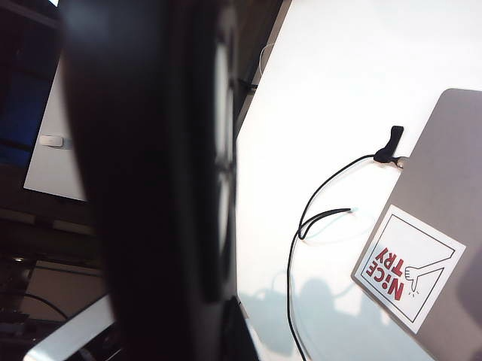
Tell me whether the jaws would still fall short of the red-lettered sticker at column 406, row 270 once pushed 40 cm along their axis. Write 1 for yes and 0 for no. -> 0
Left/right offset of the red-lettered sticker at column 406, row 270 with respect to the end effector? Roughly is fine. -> About 16 cm right.
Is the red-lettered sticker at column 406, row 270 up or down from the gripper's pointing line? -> Shift down.
